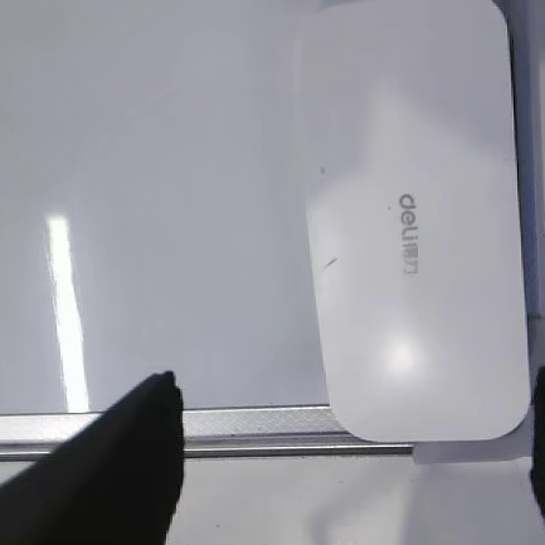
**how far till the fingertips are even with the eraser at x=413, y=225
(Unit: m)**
0.068

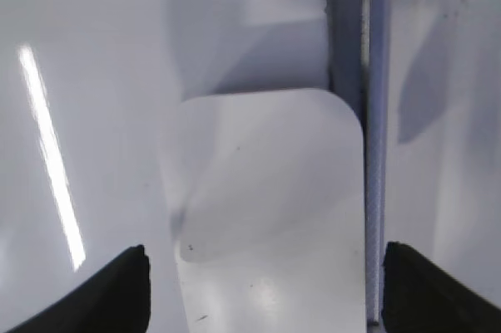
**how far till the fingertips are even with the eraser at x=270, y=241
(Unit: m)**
0.011

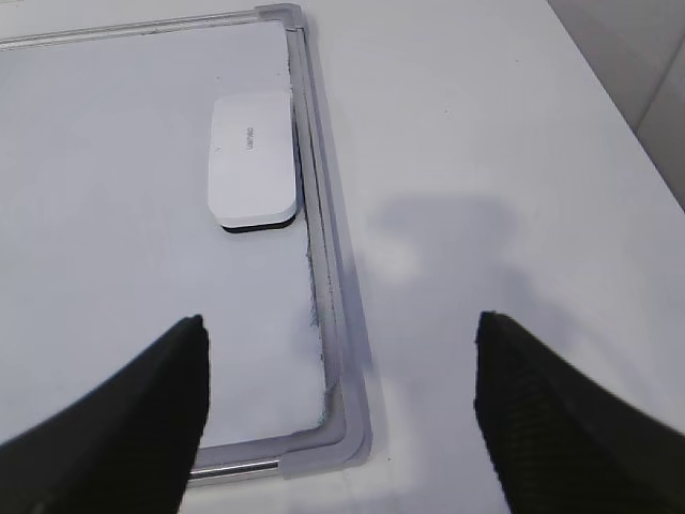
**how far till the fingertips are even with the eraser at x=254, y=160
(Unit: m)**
0.266

